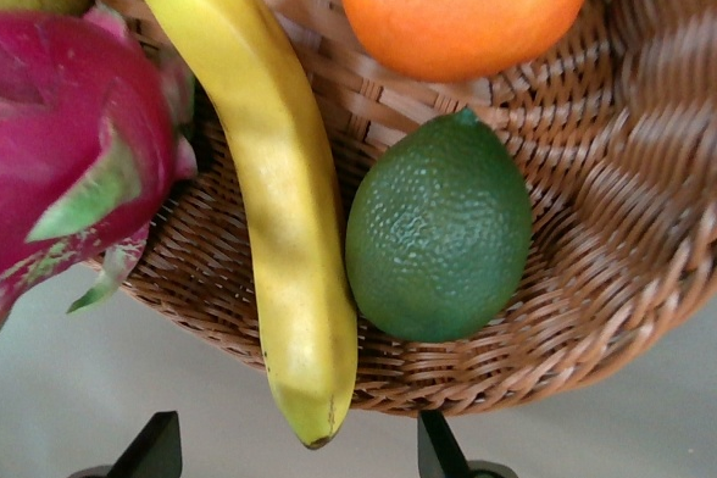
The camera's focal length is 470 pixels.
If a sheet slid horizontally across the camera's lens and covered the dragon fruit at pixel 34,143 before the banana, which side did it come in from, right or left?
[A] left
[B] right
A
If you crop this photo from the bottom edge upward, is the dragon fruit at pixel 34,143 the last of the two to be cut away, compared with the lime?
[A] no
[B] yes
B
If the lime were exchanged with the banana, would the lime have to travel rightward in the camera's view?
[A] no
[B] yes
A
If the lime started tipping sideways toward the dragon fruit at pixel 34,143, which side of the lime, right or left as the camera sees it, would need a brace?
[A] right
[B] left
B
